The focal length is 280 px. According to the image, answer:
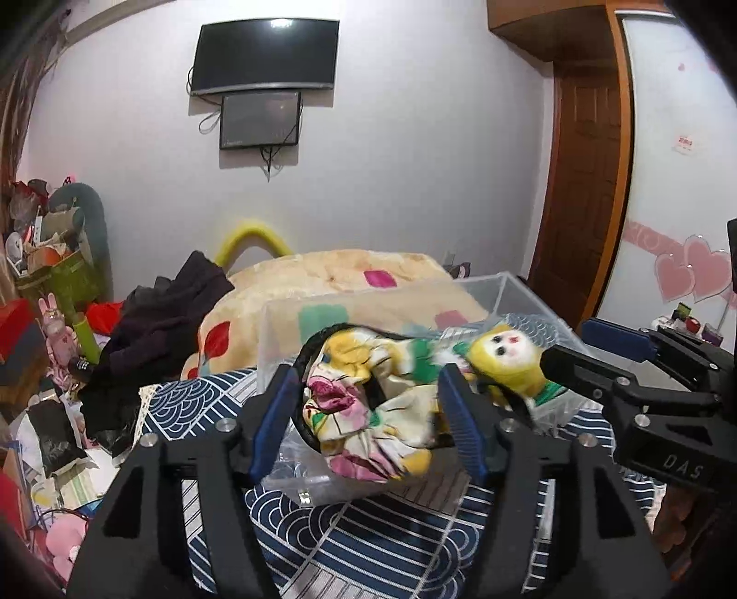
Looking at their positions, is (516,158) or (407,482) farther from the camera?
(516,158)

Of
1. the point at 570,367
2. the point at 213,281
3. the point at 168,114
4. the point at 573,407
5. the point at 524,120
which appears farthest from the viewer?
the point at 524,120

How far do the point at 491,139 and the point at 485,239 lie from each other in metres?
0.739

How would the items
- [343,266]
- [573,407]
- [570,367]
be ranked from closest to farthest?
[570,367] < [573,407] < [343,266]

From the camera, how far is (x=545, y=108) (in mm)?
1563

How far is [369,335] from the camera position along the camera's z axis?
0.520ft

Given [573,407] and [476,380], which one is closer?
[476,380]

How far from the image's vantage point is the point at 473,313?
305 mm

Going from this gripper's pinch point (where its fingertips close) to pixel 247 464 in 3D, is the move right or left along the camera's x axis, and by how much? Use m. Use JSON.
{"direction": "left", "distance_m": 0.032}

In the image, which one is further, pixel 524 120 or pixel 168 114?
pixel 524 120

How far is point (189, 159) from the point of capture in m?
1.091

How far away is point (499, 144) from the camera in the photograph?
161.1cm

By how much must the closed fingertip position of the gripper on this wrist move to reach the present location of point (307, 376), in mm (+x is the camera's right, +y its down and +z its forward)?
(-33, 7, 14)

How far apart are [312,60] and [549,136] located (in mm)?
1817

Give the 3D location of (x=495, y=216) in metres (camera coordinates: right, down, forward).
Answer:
(0.932, -0.599, 1.876)

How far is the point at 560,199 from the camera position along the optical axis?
5.604 feet

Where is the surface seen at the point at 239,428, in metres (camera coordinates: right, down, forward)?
(-0.037, 0.038, 0.070)

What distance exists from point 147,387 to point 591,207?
89.88 inches

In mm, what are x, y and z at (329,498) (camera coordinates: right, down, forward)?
(-26, 132, 151)

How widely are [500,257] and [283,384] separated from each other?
7.501ft

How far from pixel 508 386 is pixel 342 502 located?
5.42 inches

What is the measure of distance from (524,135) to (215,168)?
2068mm

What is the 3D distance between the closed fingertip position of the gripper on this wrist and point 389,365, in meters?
0.017

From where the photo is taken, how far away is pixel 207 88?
35.64 inches

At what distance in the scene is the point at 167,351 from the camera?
531mm

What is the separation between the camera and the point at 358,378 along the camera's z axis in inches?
5.37

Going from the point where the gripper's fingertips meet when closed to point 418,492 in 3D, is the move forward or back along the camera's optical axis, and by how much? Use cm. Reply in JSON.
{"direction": "forward", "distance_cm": 3.8}
